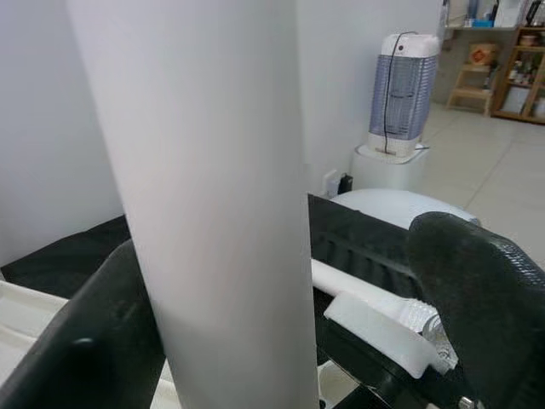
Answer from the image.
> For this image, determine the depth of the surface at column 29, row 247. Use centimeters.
57.3 centimeters
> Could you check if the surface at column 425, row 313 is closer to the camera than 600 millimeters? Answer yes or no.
Yes
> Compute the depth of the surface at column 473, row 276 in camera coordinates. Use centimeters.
7.4 centimeters
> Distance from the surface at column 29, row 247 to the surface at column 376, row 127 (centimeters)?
112.1 centimeters
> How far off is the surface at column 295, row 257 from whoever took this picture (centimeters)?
6.7 centimeters
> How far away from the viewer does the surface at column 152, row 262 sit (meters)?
0.062 meters
